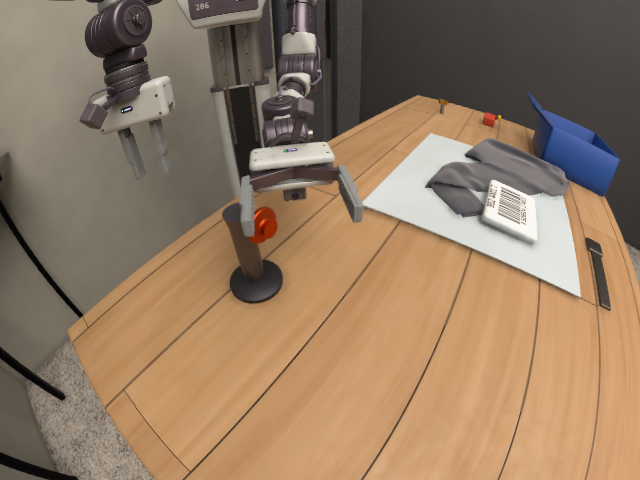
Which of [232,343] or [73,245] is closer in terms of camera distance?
[232,343]

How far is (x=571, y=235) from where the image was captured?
508mm

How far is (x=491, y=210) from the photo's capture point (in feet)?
1.755

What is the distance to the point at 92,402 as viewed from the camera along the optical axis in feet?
2.691

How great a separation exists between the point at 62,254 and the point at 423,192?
151.4 centimetres

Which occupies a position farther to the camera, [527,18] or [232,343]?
[527,18]

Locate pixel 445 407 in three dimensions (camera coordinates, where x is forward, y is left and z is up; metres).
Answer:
(0.288, -0.159, -0.213)

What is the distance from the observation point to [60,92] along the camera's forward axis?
67.9cm

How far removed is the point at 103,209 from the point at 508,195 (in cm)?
160.1

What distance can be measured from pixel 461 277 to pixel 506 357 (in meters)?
0.165

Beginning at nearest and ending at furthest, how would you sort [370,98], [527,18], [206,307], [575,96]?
1. [206,307]
2. [527,18]
3. [575,96]
4. [370,98]

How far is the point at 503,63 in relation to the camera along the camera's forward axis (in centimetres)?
153.8

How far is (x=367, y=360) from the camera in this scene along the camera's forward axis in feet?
1.142

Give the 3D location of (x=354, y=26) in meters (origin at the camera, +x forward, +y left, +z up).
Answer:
(1.865, -0.289, 1.786)

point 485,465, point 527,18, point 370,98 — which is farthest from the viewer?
point 370,98

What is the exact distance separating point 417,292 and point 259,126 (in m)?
0.805

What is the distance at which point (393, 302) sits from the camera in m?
0.417

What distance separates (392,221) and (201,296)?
0.394 metres

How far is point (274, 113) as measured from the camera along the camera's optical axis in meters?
0.461

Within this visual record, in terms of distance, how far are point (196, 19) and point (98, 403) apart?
1.498m

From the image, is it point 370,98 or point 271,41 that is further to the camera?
point 370,98

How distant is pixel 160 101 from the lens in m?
0.284

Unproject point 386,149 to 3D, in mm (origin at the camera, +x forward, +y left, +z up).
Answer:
(838, -210, 285)
